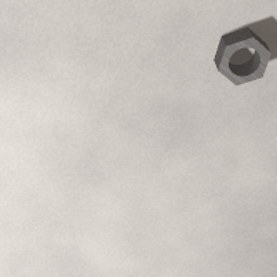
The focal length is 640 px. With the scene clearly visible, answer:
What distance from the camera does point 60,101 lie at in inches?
7.37

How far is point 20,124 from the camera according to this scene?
0.190m

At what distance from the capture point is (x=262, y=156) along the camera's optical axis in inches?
8.05

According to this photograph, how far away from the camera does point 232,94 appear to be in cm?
19.1

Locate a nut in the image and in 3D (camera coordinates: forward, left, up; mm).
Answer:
(247, 68), at (183, -30, 20)

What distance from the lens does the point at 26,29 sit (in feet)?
0.570

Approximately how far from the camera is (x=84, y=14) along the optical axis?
0.568ft

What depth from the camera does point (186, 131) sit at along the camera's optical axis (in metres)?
0.197
